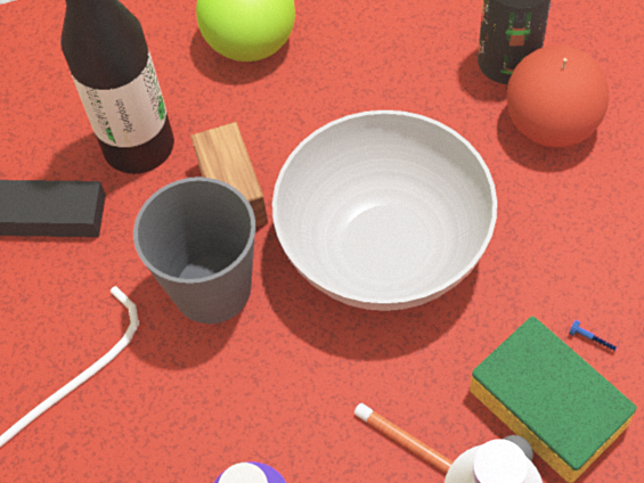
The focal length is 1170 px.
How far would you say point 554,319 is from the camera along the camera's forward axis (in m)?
0.884

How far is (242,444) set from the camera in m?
0.850

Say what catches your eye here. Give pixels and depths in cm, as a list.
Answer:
- sponge [552, 398]: 81.7 cm
- block [30, 207]: 93.1 cm

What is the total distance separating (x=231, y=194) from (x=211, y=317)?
99 mm

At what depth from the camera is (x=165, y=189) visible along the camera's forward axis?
2.780ft

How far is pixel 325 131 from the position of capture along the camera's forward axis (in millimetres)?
904

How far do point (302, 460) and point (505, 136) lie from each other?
0.322 m

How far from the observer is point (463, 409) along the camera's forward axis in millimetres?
853

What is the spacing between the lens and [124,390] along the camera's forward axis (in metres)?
0.876

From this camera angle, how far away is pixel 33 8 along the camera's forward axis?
1.059 meters

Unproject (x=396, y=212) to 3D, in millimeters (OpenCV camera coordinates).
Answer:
(59, -23, 932)

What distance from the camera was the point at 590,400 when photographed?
0.814m

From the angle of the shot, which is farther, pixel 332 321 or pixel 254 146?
pixel 254 146

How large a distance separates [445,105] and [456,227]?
128mm

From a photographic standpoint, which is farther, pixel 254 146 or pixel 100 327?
pixel 254 146

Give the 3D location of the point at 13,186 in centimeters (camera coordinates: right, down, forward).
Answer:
(-24.4, -4.4, 94.2)

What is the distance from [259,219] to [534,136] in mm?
228
